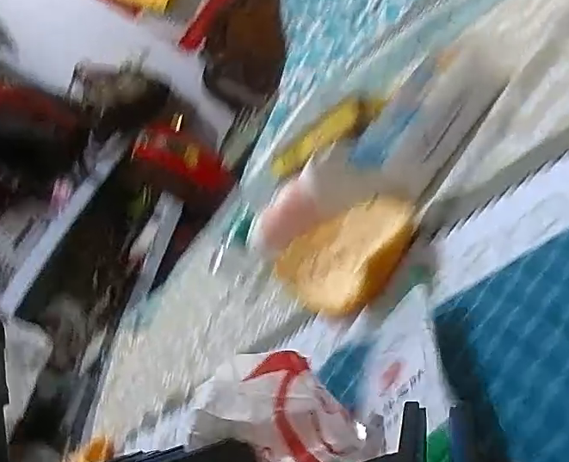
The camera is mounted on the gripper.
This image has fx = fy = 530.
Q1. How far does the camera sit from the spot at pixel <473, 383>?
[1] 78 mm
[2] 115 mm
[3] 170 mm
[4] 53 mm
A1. 3

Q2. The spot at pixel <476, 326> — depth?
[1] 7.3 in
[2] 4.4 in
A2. 1

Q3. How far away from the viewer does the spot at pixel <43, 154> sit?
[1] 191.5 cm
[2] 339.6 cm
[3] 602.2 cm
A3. 1

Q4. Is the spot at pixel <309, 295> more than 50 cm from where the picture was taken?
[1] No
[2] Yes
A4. 1

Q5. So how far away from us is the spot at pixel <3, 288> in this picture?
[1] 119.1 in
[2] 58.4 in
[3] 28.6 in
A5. 2

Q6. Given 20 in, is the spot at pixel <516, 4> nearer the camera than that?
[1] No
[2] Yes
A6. 2

